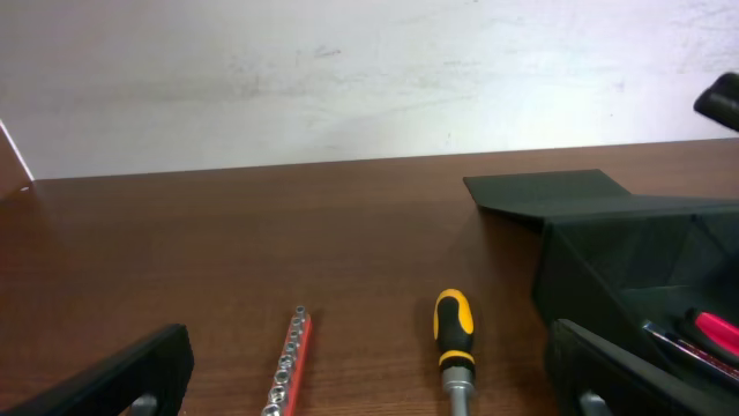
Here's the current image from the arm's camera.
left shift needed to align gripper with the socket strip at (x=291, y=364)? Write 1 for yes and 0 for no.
1
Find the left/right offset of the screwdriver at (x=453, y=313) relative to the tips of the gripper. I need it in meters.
0.064 m right
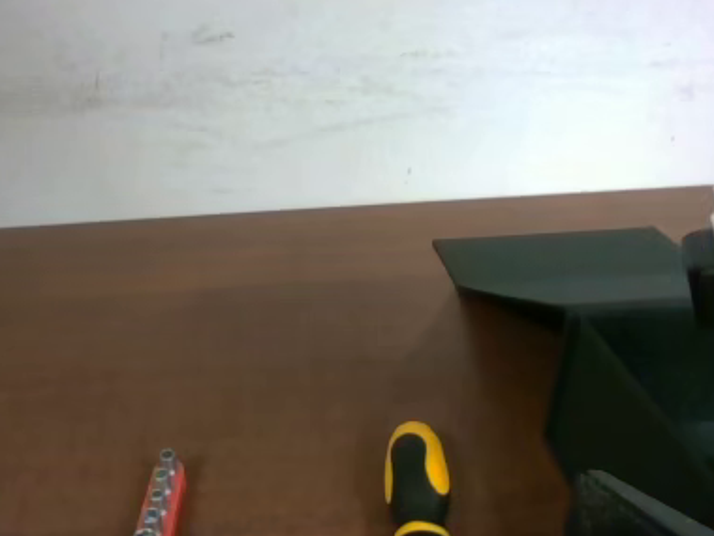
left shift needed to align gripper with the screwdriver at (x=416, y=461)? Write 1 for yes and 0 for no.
0
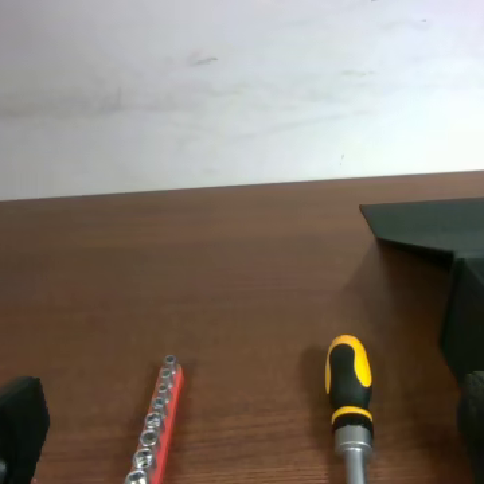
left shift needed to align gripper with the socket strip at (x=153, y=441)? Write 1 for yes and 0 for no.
1
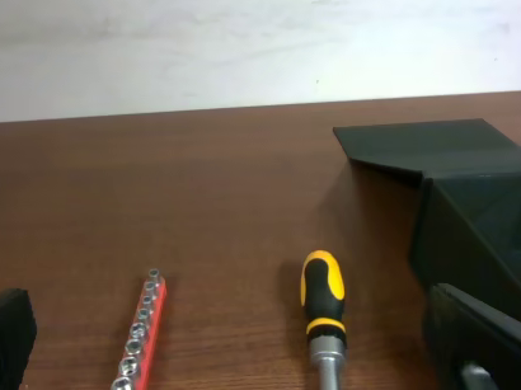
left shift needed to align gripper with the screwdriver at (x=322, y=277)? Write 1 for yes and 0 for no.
0
